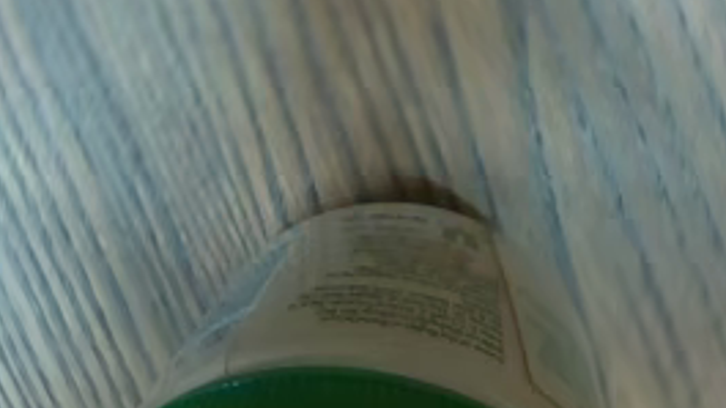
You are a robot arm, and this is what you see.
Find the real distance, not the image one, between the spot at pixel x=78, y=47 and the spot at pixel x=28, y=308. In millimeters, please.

It comes to 50 mm.

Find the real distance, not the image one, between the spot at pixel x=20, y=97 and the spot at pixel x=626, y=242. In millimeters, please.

It comes to 113 mm.

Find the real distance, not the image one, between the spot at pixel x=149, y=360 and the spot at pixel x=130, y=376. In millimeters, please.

It comes to 5 mm.

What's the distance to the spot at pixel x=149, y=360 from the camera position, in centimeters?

It's 16.8 cm away.

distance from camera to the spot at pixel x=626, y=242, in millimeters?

That's 165 mm.

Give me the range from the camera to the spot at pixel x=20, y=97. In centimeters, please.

Roughly 15.7 cm from the viewpoint.

